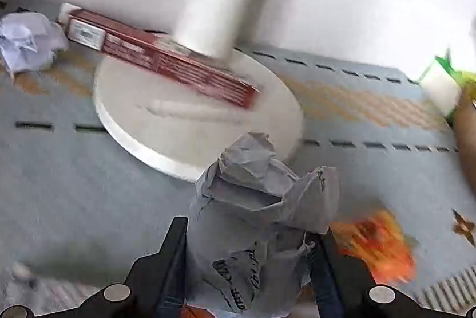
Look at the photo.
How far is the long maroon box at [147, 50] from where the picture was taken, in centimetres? Roughly 25.2 cm
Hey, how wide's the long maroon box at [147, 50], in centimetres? Roughly 2.8 cm
